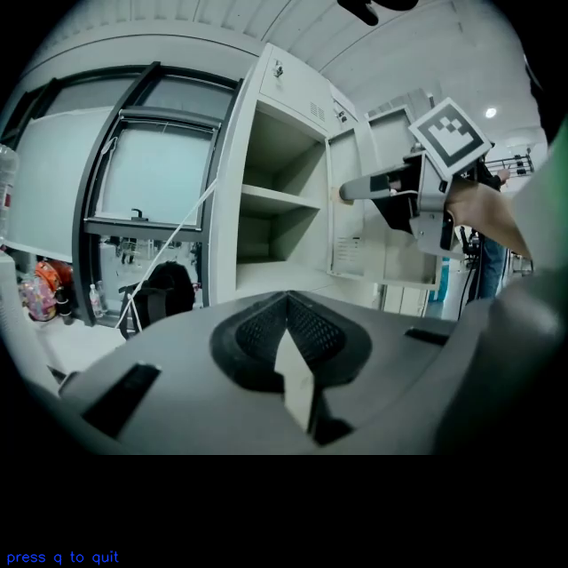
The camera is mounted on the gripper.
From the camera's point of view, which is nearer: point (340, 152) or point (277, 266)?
point (340, 152)
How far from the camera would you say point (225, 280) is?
around 199 millimeters
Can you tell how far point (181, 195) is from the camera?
around 752 millimeters
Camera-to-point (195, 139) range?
around 800 millimeters
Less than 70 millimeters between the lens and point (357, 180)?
no
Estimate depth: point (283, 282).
around 272 millimeters
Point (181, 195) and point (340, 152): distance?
around 943 millimeters
